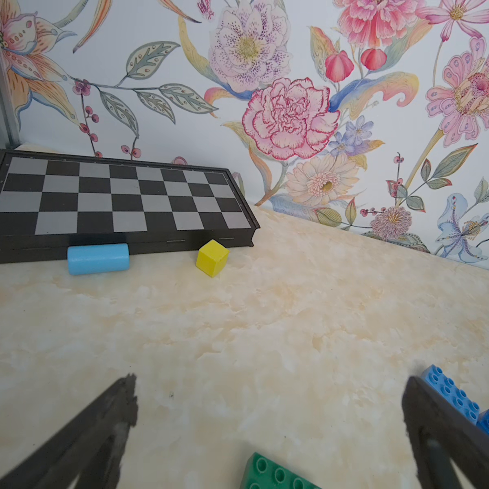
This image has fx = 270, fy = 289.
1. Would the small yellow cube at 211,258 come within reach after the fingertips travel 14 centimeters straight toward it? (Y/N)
N
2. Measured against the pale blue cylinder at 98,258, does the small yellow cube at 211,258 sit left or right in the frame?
right
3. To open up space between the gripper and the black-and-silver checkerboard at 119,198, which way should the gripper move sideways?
right
